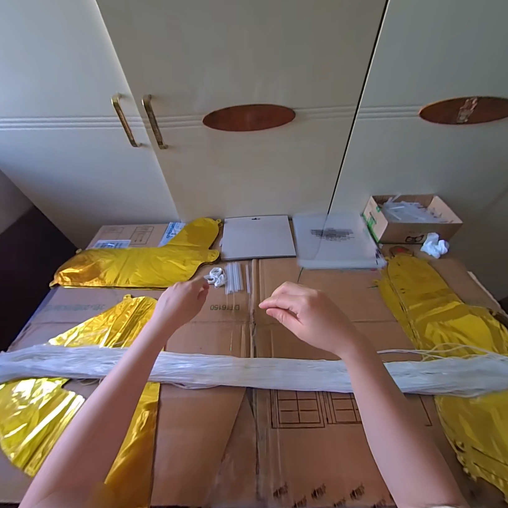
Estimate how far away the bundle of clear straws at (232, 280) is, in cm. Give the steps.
Opposite edges: (232, 262), (234, 292)
Actual size ≈ 7.3 cm
Size in the image = sqrt((234 - 232)^2 + (292 - 262)^2) = 30 px
Focal length ≈ 220 px
Depth = focal length * actual size / size in the image = 220 * 7.3 / 30 = 53.5 cm
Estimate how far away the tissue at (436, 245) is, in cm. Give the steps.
Opposite edges: (424, 240), (447, 251)
Actual size ≈ 6.4 cm
Size in the image = sqrt((447 - 424)^2 + (251 - 240)^2) = 25 px
Depth = focal length * actual size / size in the image = 220 * 6.4 / 25 = 56.3 cm
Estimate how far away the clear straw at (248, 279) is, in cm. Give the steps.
Opposite edges: (247, 264), (248, 293)
Actual size ≈ 7.0 cm
Size in the image = sqrt((248 - 247)^2 + (293 - 264)^2) = 29 px
Depth = focal length * actual size / size in the image = 220 * 7.0 / 29 = 53.1 cm
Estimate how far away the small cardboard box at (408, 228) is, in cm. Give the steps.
Opposite edges: (365, 221), (460, 219)
Actual size ≈ 26.5 cm
Size in the image = sqrt((460 - 365)^2 + (221 - 219)^2) = 95 px
Depth = focal length * actual size / size in the image = 220 * 26.5 / 95 = 61.4 cm
